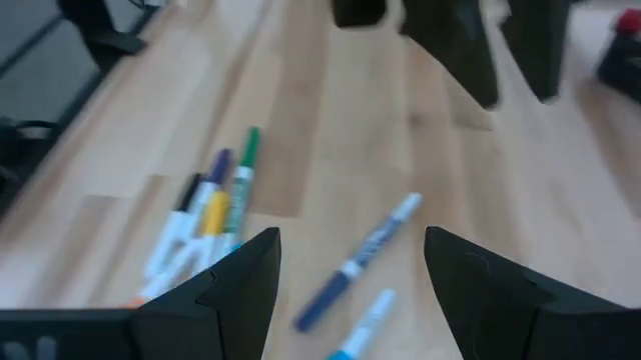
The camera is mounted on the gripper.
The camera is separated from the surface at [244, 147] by 29.4 cm.
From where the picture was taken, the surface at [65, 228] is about 24.7 cm away.
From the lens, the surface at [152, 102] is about 32.8 cm away.
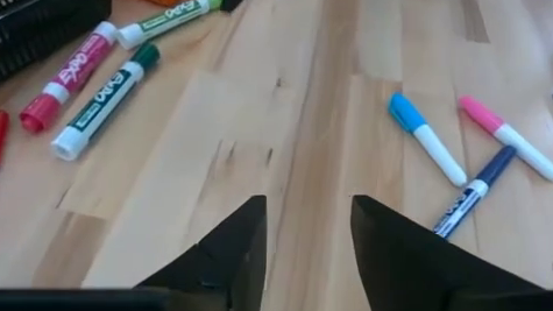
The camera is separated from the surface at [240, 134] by 27.6 cm.
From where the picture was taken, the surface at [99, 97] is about 26.9 cm away.
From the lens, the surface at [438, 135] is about 28.4 cm away.
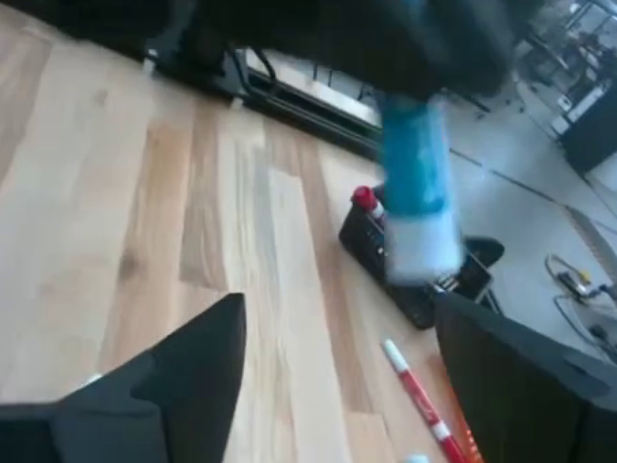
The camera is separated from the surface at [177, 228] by 36.2 cm.
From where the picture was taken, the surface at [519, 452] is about 7.4 cm away.
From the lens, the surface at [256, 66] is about 59.7 cm away.
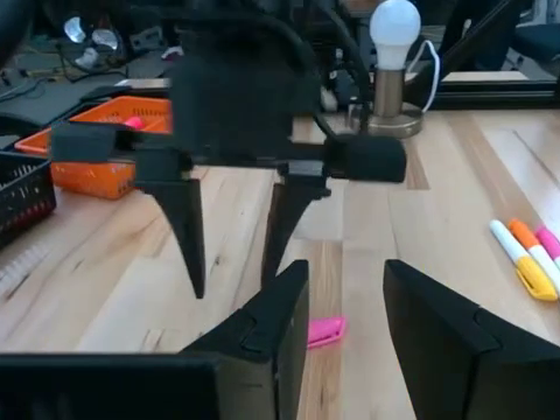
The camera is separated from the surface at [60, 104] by 332.9 cm.
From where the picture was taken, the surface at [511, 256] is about 27.8 cm away.
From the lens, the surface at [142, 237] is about 35.3 cm away.
